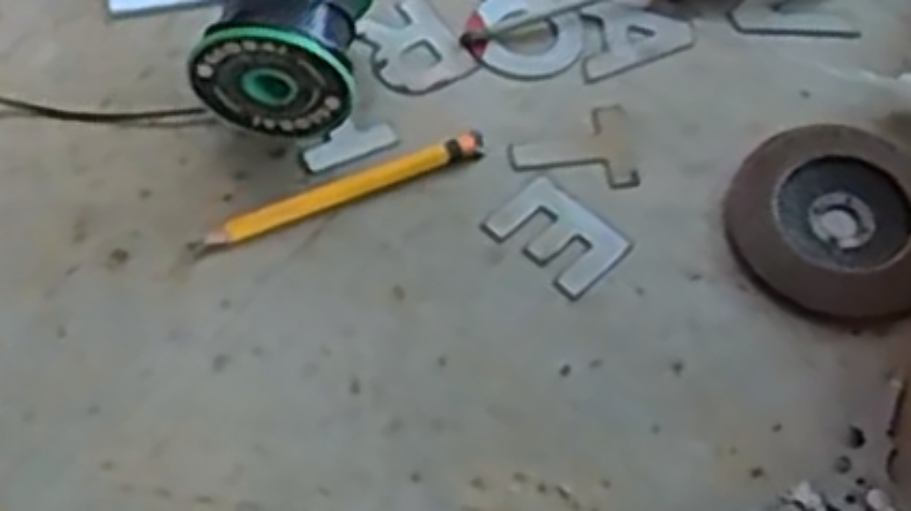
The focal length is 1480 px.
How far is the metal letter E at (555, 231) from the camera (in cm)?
62.7
